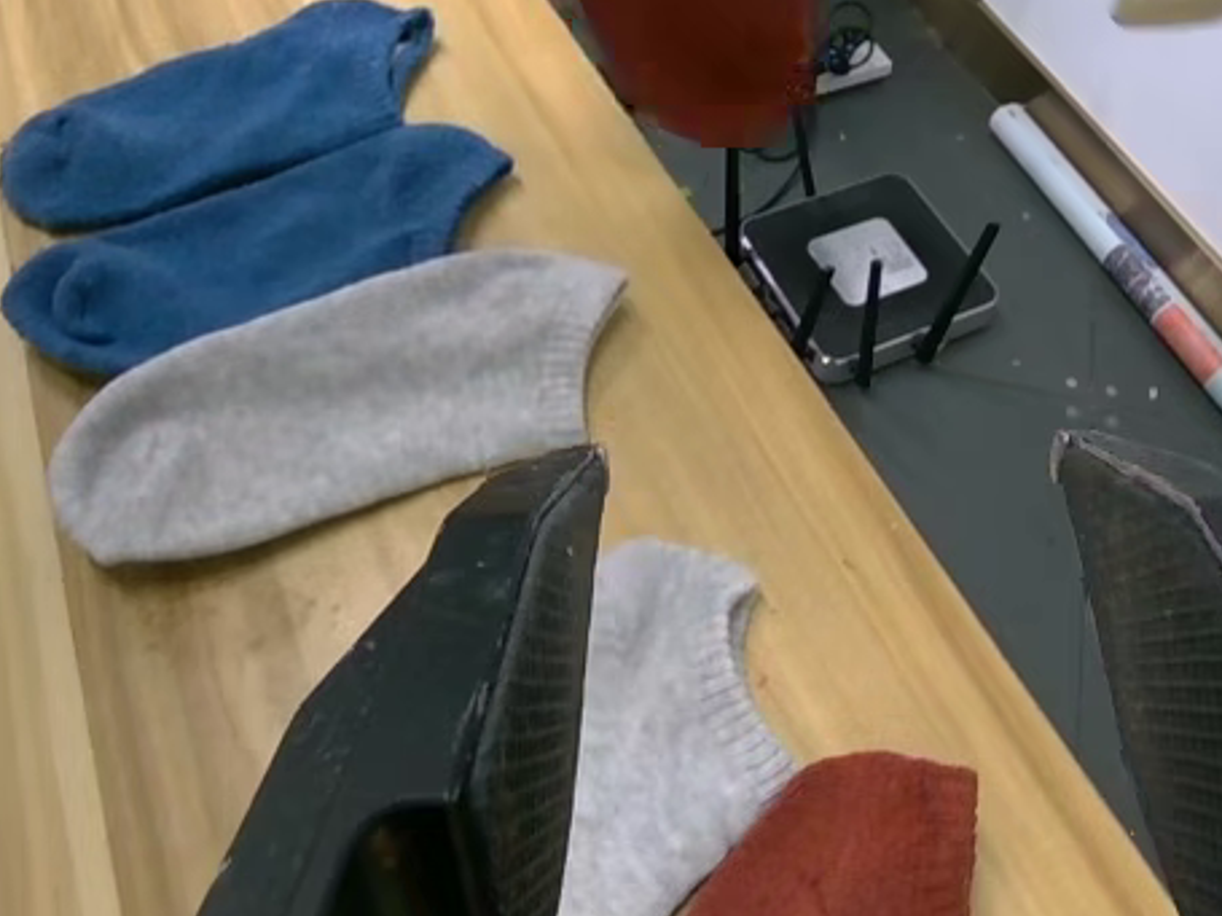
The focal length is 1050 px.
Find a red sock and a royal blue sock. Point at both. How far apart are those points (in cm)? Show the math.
Red sock: at (836, 906), depth ≈ 25.4 cm
Royal blue sock: at (216, 119), depth ≈ 43.5 cm
Offset in the image plane ≈ 33.7 cm
Depth offset = 43.5 - 25.4 = 18.1 cm
Total distance = √(offset in the image plane² + depth offset²) = √(33.7² + 18.1²) = 38.3 cm
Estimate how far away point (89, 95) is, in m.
0.435
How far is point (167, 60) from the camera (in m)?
0.472
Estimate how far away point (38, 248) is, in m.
0.395
